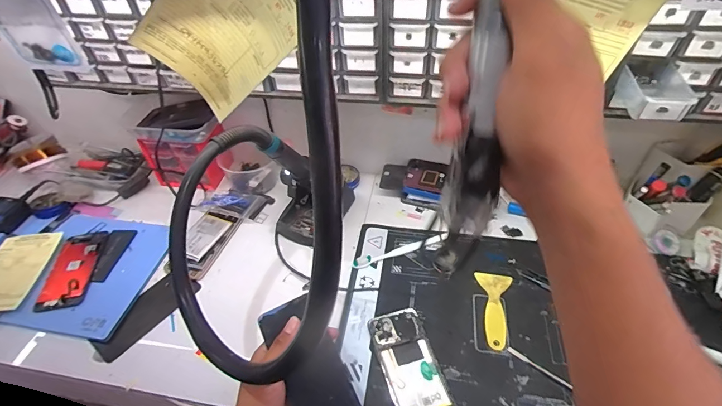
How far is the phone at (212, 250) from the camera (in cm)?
67.4
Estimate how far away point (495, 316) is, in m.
0.57
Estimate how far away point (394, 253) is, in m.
0.65
